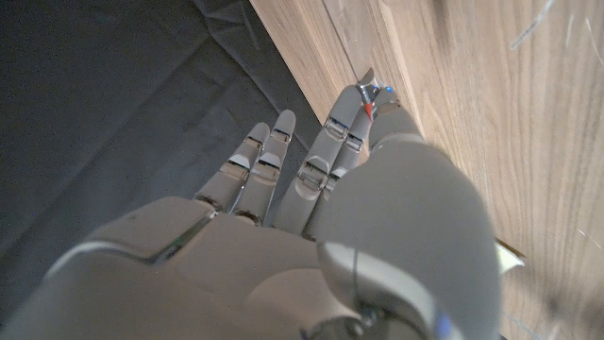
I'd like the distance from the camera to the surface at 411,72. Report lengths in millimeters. Roughly 261 mm
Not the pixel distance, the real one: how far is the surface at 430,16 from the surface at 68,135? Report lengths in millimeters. Roughly 628 mm
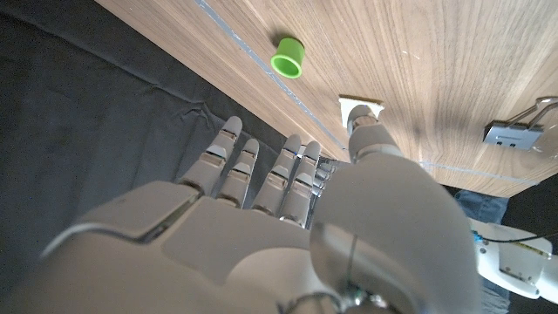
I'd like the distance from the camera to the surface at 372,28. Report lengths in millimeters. Roughly 230 mm
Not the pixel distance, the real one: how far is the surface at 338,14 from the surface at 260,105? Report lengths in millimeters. Roughly 410 mm
